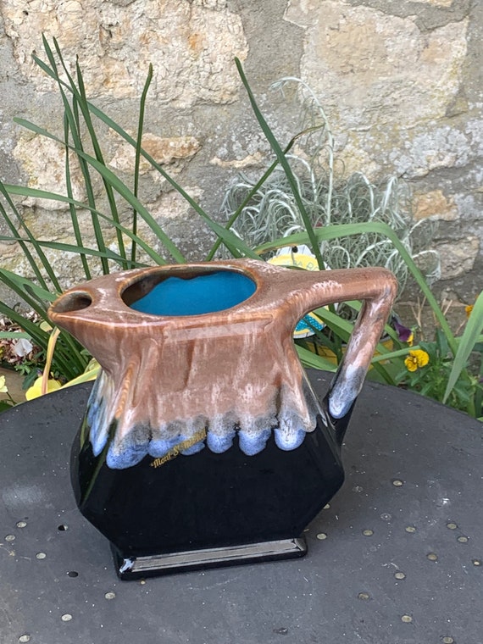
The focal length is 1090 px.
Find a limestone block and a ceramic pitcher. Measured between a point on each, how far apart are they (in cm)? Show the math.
Limestone block: at (155, 151), depth: about 120.4 cm
Ceramic pitcher: at (212, 409), depth: about 59.7 cm
Offset in the image plane: about 24.9 cm
Depth offset = 120.4 - 59.7 = 60.7 cm
Total distance = sqrt(offset in the image plane^2 + depth offset^2) = sqrt(24.9^2 + 60.7^2) = 65.6 cm
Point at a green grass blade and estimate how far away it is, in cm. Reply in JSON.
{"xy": [75, 137], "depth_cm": 90.1}
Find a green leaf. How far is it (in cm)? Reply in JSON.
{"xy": [284, 164], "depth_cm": 78.7}
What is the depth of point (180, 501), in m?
0.618
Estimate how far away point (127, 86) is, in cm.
117.9
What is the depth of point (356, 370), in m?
0.643
